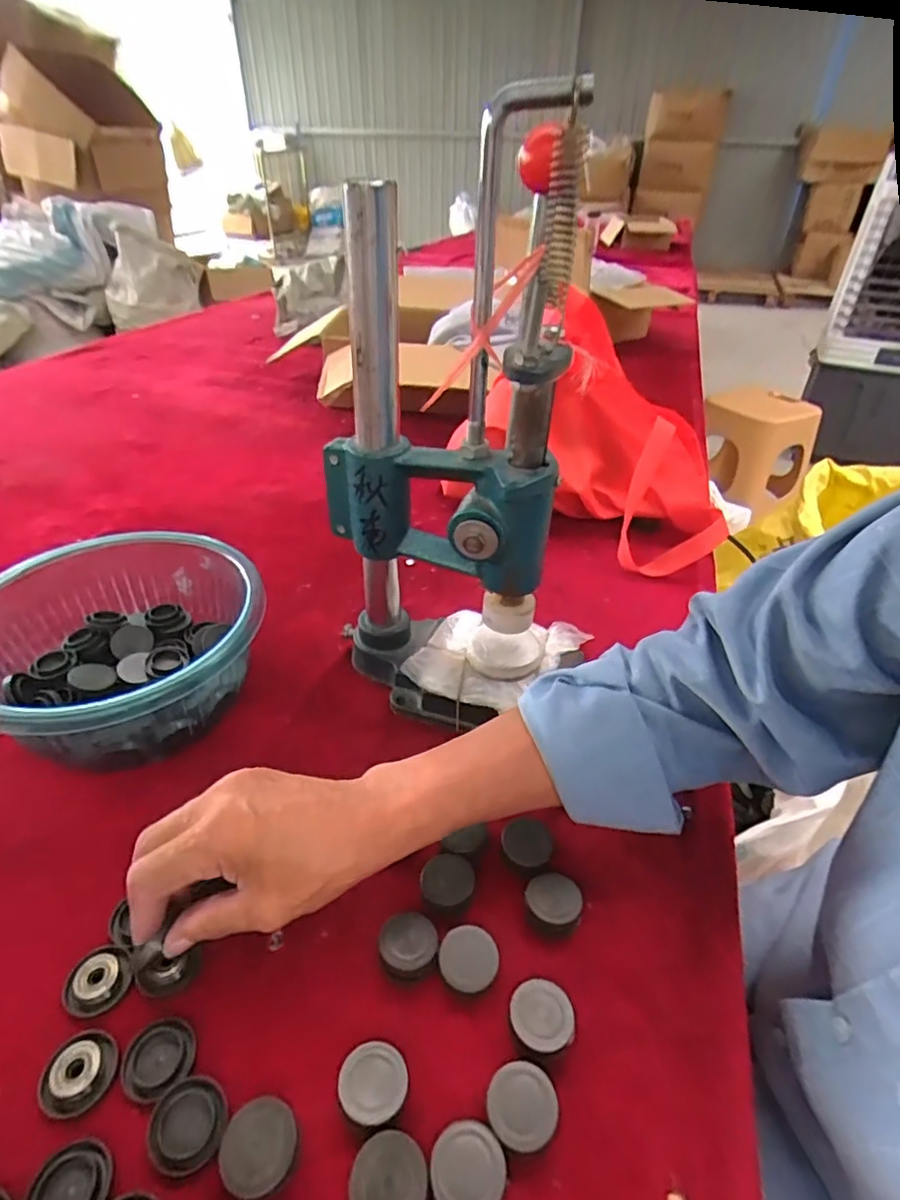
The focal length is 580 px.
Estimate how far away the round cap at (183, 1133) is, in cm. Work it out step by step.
Edge pixels: (188, 1078), (187, 1177)
Real size: about 4.6 cm
Size in pixels = sqrt((188 - 187)^2 + (1177 - 1078)^2) = 99 px
Distance from the camera = focal length * real size / size in pixels = 580 * 4.6 / 99 = 26.9 cm
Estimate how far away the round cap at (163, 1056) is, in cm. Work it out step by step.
Edge pixels: (122, 1087), (193, 1030)
Real size: about 4.5 cm
Size in pixels = sqrt((193 - 122)^2 + (1087 - 1030)^2) = 91 px
Distance from the camera = focal length * real size / size in pixels = 580 * 4.5 / 91 = 28.7 cm
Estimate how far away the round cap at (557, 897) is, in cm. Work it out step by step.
Edge pixels: (524, 900), (583, 900)
Real size: about 3.5 cm
Size in pixels = 583 - 524 = 59 px
Distance from the camera = focal length * real size / size in pixels = 580 * 3.5 / 59 = 34.4 cm
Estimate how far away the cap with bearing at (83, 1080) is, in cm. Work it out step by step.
Edge pixels: (108, 1035), (47, 1117)
Real size: about 4.9 cm
Size in pixels = sqrt((108 - 47)^2 + (1117 - 1035)^2) = 102 px
Distance from the camera = focal length * real size / size in pixels = 580 * 4.9 / 102 = 27.9 cm
